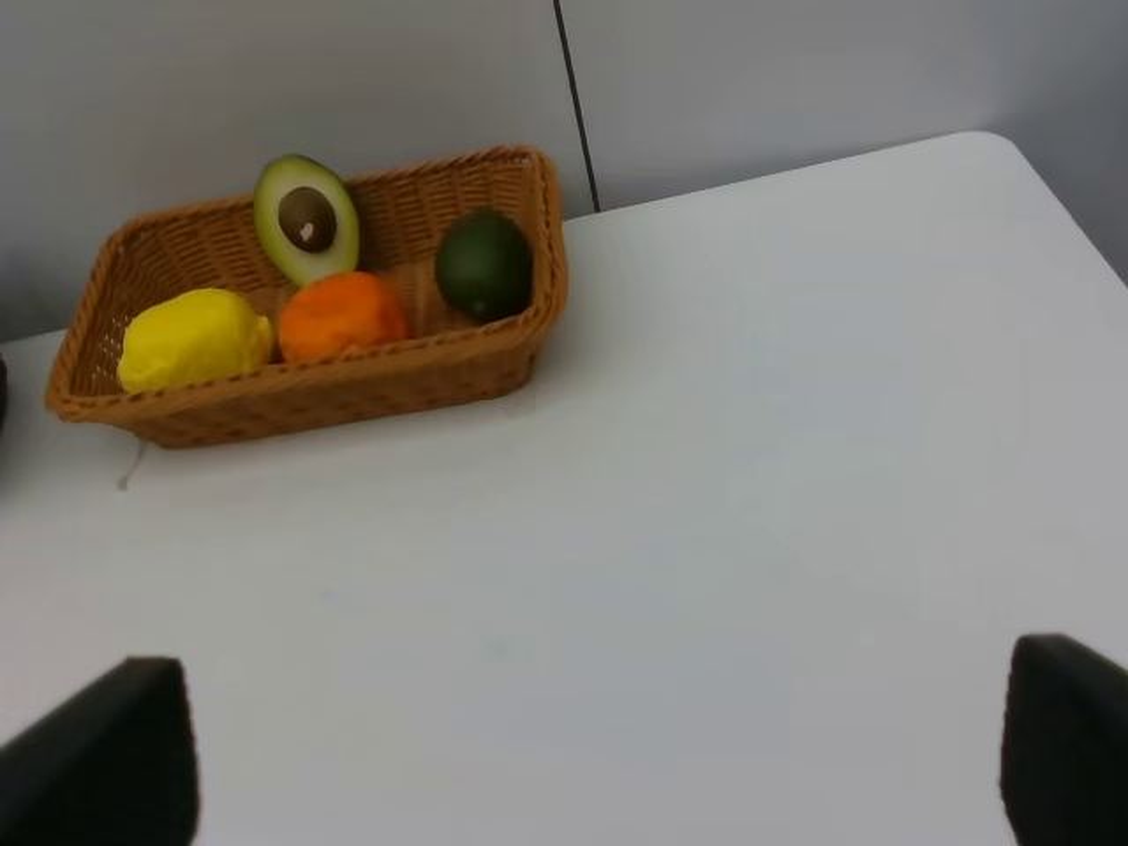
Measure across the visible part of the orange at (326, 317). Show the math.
Actual span ~ 7.1 cm
Opposite edges: (277, 329), (401, 299)
Span in the image = sqrt((401 - 277)**2 + (329 - 299)**2) = 128 px
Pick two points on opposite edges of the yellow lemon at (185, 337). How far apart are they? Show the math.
Actual span ~ 8.0 cm
Opposite edges: (124, 349), (268, 322)
Span in the image = sqrt((268 - 124)**2 + (349 - 322)**2) = 147 px
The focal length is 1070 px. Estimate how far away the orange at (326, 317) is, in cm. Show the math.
Depth = focal length * actual span / span in the image = 1070 * 7.1 / 128 = 59.4 cm
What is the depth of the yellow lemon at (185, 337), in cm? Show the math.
Depth = focal length * actual span / span in the image = 1070 * 8.0 / 147 = 58.2 cm
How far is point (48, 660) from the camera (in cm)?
52.9
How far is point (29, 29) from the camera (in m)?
0.643
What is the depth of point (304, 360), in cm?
60.0
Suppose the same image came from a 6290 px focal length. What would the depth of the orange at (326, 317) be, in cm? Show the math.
Depth = focal length * actual span / span in the image = 6290 * 7.1 / 128 = 348.9 cm
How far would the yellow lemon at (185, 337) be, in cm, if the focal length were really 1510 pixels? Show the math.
Depth = focal length * actual span / span in the image = 1510 * 8.0 / 147 = 82.2 cm
